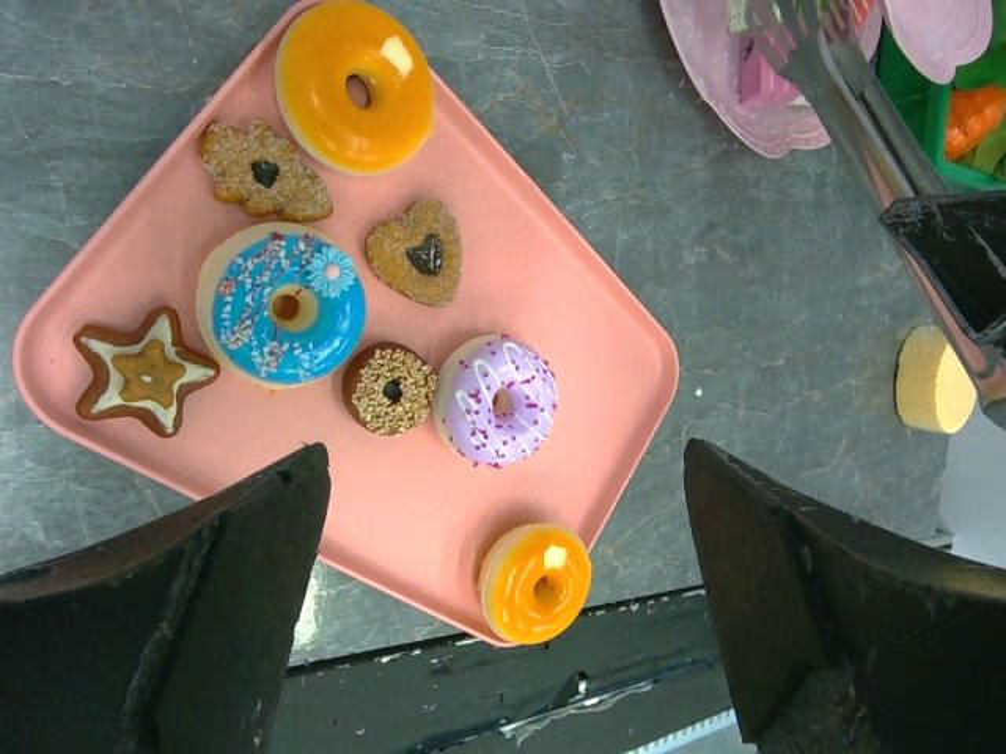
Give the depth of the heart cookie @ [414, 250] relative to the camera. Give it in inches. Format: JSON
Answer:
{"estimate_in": 11.7}
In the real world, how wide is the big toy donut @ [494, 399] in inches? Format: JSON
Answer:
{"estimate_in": 2.6}
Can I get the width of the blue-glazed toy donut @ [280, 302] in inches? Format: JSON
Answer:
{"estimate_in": 2.6}
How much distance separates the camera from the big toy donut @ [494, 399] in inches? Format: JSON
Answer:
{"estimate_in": 12.7}
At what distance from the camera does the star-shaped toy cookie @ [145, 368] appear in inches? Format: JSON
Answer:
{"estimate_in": 9.3}
